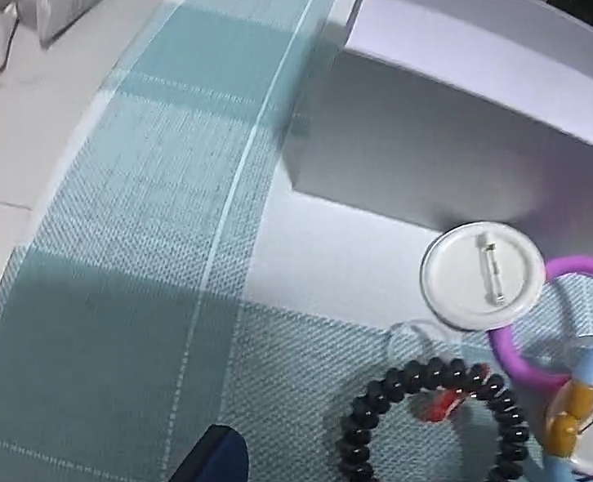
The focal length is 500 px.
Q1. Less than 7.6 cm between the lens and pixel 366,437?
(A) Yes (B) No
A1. (B)

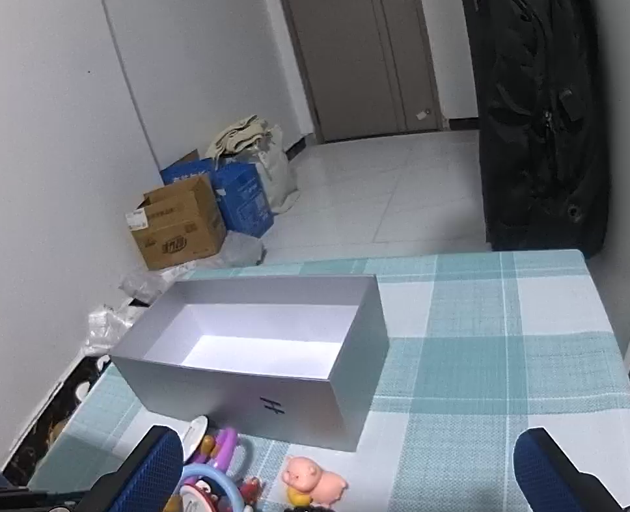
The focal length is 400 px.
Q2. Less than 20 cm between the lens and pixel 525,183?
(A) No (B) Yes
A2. (A)

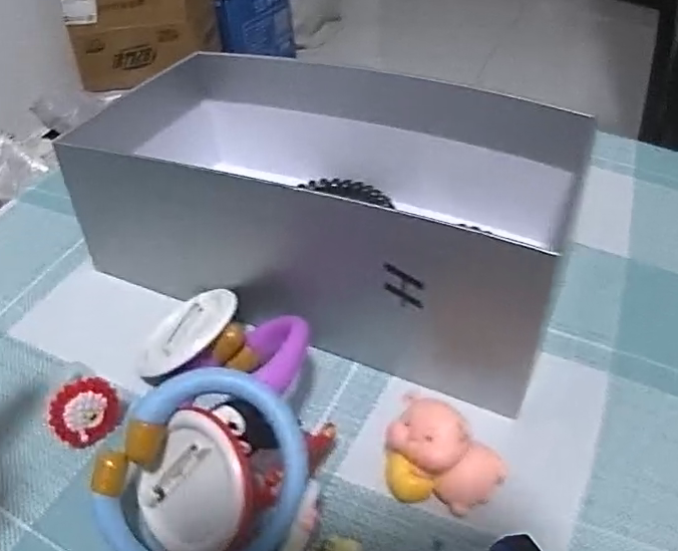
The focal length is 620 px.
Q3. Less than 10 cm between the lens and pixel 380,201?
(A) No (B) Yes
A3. (A)

